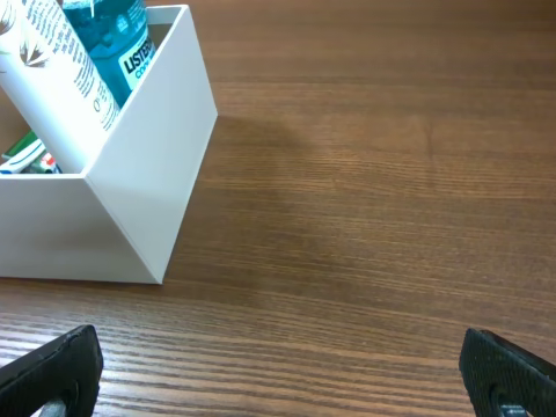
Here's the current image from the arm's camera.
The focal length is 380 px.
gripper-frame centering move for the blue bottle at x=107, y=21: left 11.5 centimetres and up 8.0 centimetres
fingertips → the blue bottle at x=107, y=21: 23.1 centimetres
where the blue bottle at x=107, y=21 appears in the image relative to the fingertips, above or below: above
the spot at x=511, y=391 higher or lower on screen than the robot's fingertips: lower
